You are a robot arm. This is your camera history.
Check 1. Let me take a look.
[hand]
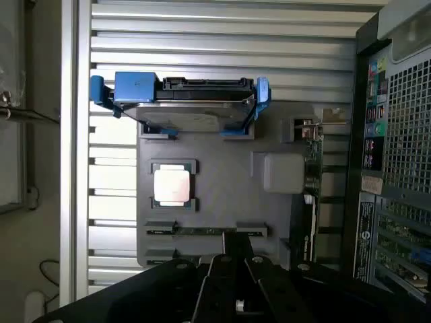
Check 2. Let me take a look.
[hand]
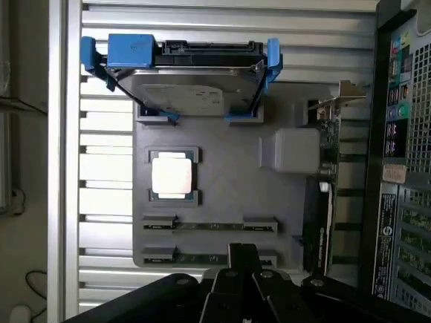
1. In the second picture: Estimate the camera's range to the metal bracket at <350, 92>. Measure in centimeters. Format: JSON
{"estimate_cm": 20.2}
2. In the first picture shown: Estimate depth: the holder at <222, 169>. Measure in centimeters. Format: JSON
{"estimate_cm": 32.6}
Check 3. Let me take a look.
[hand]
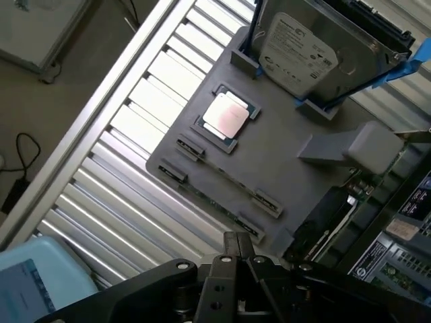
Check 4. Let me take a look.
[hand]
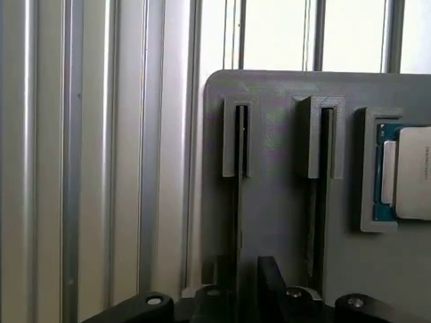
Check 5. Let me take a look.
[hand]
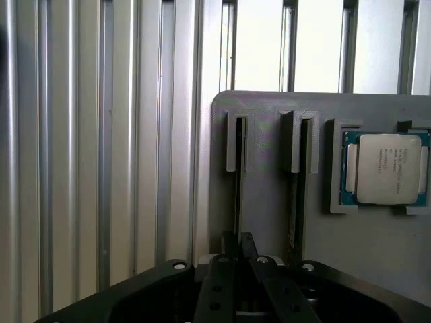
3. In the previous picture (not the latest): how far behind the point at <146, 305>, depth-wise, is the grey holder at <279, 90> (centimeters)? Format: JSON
{"estimate_cm": 7.4}
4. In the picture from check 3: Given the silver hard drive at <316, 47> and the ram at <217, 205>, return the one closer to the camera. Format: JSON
{"estimate": "silver hard drive"}
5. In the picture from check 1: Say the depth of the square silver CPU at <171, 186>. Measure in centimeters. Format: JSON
{"estimate_cm": 31.5}
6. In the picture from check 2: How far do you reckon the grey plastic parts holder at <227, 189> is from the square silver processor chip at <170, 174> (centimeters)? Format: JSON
{"estimate_cm": 6.5}
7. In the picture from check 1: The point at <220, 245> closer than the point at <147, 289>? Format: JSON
{"estimate": false}
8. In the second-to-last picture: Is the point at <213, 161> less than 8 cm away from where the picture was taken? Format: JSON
{"estimate": false}
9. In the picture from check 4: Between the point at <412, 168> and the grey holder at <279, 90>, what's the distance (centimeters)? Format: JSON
{"estimate_cm": 6.9}
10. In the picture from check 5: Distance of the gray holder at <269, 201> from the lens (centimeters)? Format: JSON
{"estimate_cm": 17.1}
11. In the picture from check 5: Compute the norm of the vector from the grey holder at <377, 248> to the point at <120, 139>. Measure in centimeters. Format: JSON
{"estimate_cm": 18.5}
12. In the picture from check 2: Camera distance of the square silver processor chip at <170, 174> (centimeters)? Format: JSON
{"estimate_cm": 31.2}
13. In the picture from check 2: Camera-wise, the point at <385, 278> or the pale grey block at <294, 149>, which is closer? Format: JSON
{"estimate": "pale grey block at <294, 149>"}
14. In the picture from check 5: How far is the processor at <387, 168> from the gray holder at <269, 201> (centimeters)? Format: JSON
{"estimate_cm": 7.2}
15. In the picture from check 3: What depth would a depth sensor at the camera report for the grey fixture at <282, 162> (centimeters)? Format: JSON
{"estimate_cm": 31.3}
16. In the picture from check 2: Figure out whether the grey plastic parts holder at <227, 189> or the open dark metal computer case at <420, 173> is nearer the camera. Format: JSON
{"estimate": "open dark metal computer case"}
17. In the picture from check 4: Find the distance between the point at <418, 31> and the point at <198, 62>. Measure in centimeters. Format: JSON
{"estimate_cm": 11.3}
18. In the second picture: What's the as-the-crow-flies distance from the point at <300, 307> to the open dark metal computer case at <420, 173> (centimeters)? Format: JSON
{"estimate_cm": 22.7}
